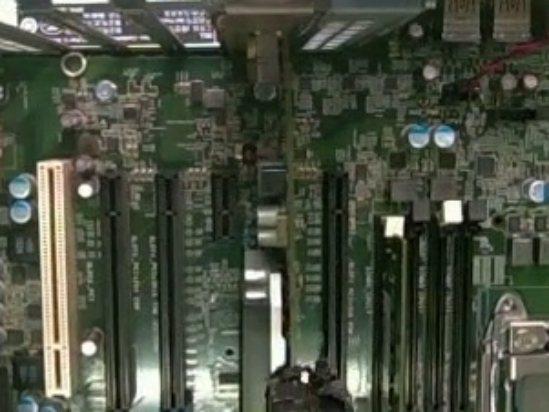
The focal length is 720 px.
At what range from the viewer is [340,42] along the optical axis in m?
0.23

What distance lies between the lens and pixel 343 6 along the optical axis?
0.15m

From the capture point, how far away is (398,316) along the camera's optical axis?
0.27m

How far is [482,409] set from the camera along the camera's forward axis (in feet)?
0.92

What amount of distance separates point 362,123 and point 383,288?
0.06 m

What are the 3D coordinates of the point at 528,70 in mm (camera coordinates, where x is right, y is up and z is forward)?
(94, 51, 265)

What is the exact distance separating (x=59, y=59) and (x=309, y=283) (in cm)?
12.4

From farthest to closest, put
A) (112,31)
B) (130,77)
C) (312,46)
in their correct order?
1. (130,77)
2. (312,46)
3. (112,31)

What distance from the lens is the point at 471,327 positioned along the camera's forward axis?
0.908 ft

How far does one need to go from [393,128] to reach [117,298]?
0.12 m

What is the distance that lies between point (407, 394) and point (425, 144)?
0.10 meters

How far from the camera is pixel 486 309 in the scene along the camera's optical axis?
0.908 ft

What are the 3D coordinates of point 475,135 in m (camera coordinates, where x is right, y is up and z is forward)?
(0.075, 0.026, 0.269)

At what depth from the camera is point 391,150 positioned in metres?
0.27

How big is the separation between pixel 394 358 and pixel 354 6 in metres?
0.16

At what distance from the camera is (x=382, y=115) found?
26.7 cm

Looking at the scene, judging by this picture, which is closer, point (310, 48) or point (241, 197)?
point (310, 48)

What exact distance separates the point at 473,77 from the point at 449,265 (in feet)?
0.23

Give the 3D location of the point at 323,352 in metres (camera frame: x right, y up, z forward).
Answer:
(0.019, -0.056, 0.275)

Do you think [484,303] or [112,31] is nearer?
[112,31]

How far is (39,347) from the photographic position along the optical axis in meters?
0.27

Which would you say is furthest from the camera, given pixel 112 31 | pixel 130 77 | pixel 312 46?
pixel 130 77

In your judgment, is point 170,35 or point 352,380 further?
point 352,380
